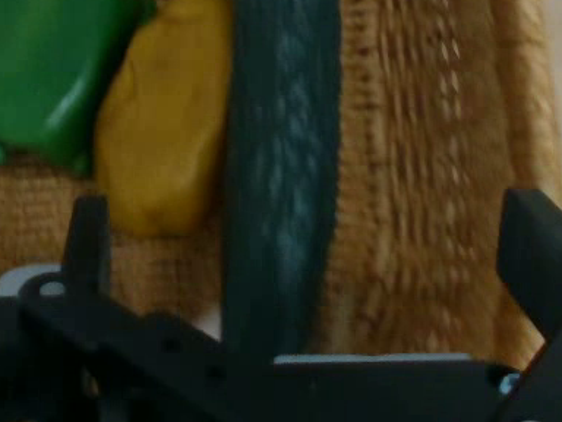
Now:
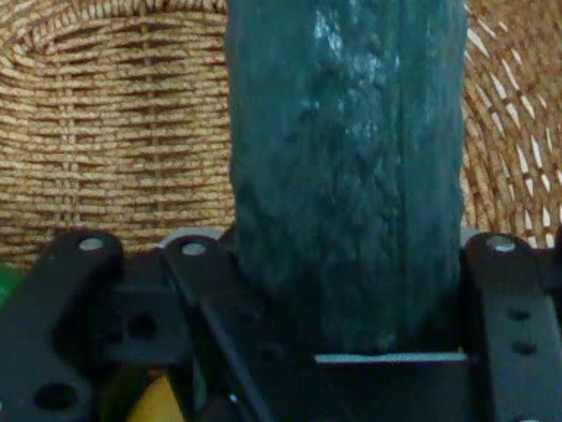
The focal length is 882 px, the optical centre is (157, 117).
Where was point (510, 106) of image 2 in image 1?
out of view
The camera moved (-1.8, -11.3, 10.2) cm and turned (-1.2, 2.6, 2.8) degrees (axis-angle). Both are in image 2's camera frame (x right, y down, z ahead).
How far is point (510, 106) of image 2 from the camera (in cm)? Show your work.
Match in image 1: out of view, so can't triangulate
Depth ≈ 23.7 cm
